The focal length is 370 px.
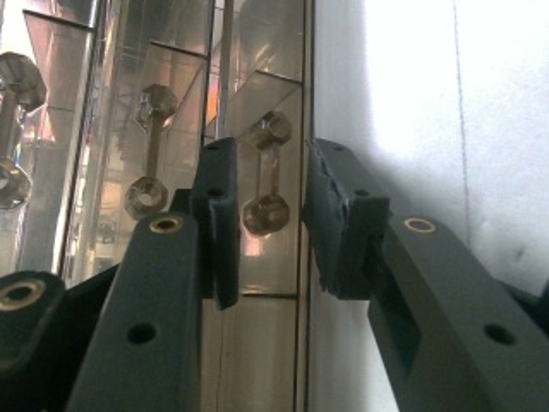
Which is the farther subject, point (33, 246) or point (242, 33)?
point (242, 33)

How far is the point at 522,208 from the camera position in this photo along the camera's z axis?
0.065m

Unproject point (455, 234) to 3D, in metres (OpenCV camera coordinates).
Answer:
(0.034, 0.005, 0.074)

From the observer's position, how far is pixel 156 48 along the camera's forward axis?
0.346 feet

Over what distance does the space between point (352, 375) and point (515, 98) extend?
7.1 centimetres

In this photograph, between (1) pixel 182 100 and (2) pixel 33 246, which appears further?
(1) pixel 182 100

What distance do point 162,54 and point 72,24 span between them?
24 millimetres

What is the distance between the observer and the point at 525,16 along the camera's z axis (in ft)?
0.225

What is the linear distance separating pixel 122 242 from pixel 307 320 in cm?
5.5

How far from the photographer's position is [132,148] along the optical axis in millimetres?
98

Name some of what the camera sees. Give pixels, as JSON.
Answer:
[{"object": "small clear dumbbell-shaped handle", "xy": [266, 175]}]

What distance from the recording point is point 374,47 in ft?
0.341

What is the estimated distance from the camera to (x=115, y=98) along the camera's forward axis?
0.322 ft

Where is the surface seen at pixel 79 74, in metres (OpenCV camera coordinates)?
(-0.052, -0.035, 0.095)

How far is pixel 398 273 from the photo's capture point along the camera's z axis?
6.2 cm

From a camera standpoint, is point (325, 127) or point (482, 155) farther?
point (325, 127)

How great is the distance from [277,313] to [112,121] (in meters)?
0.069

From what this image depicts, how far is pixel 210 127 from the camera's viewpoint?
101 millimetres
